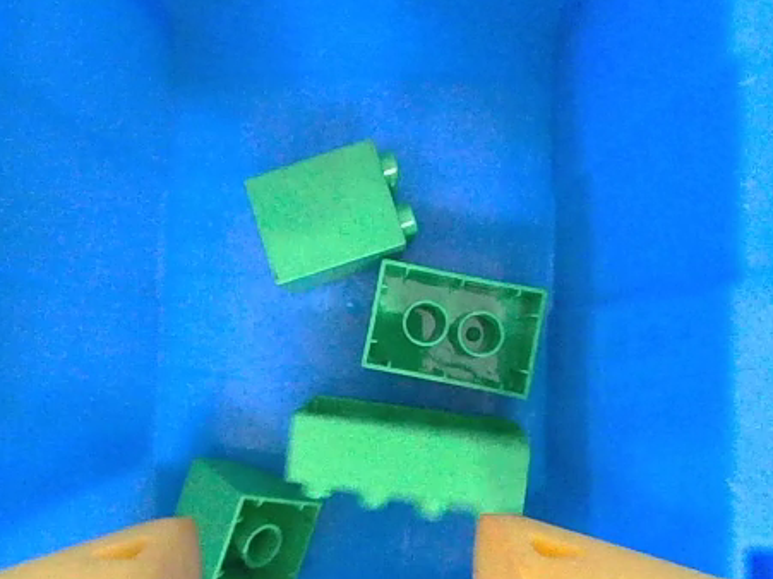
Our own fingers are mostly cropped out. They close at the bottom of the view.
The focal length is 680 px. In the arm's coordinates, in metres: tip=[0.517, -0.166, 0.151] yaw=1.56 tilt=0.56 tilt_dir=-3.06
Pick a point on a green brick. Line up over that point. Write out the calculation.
Green brick: at (439, 461)
Going straight down, the gripper lands at: (352, 468)
Error right in the image ≈ 0.023 m
Error up in the image ≈ 0.002 m
Image right, in the arm's axes = (cos(yaw), sin(yaw)) = (cos(1.56), sin(1.56)) = (0.011, 1.000)
Image up, in the arm's axes = (-sin(yaw), cos(yaw)) = (-1.000, 0.011)
Move = error right × image right + error up × image up = 0.023 × (0.011, 1.000) + 0.002 × (-1.000, 0.011) = (-0.002, 0.023) m
Target = tip + move = (0.517, -0.166) + (-0.002, 0.023) = (0.515, -0.143) m
Length of the move = √((-0.002)² + 0.023²) = 0.023 m
Lined up to begin with (within 0.02 m)? 0.023 ≥ 0.02, so no
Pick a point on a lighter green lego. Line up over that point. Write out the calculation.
Lighter green lego: at (328, 218)
Going straight down, the gripper lands at: (352, 468)
Error right in the image ≈ -0.007 m
Error up in the image ≈ 0.068 m
Image right, in the arm's axes = (cos(yaw), sin(yaw)) = (cos(1.56), sin(1.56)) = (0.011, 1.000)
Image up, in the arm's axes = (-sin(yaw), cos(yaw)) = (-1.000, 0.011)
Move = error right × image right + error up × image up = -0.007 × (0.011, 1.000) + 0.068 × (-1.000, 0.011) = (-0.068, -0.006) m
Target = tip + move = (0.517, -0.166) + (-0.068, -0.006) = (0.449, -0.172) m
Length of the move = √((-0.068)² + (-0.006)²) = 0.068 m
Lined up to begin with (within 0.02 m)? 0.068 ≥ 0.02, so no
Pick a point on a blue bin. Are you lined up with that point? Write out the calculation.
Blue bin: at (607, 77)
Going straight down, the gripper lands at: (352, 468)
Error right in the image ≈ 0.067 m
Error up in the image ≈ 0.101 m
Image right, in the arm's axes = (cos(yaw), sin(yaw)) = (cos(1.56), sin(1.56)) = (0.011, 1.000)
Image up, in the arm's axes = (-sin(yaw), cos(yaw)) = (-1.000, 0.011)
Move = error right × image right + error up × image up = 0.067 × (0.011, 1.000) + 0.101 × (-1.000, 0.011) = (-0.100, 0.068) m
Target = tip + move = (0.517, -0.166) + (-0.100, 0.068) = (0.417, -0.098) m
Length of the move = √((-0.100)² + 0.068²) = 0.121 m
Lined up (within 0.02 m)? 0.121 ≥ 0.02, so no
